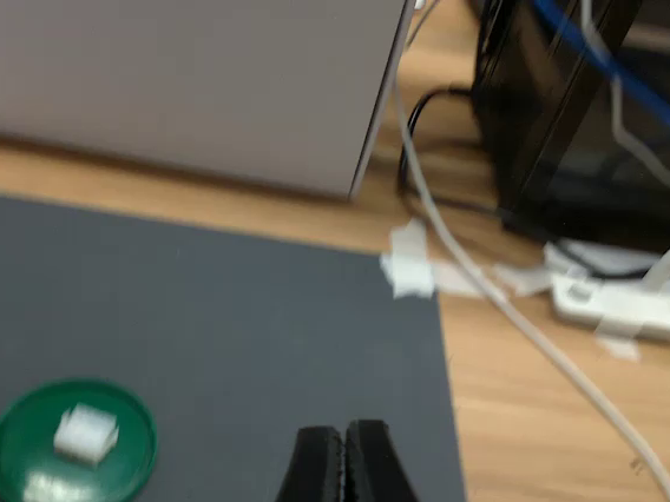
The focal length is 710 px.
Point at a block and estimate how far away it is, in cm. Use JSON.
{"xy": [86, 431], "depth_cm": 38.6}
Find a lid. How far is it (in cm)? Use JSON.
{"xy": [14, 443], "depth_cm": 38.1}
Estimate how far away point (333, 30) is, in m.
0.48
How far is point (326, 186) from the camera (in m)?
0.58
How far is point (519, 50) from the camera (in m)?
0.61
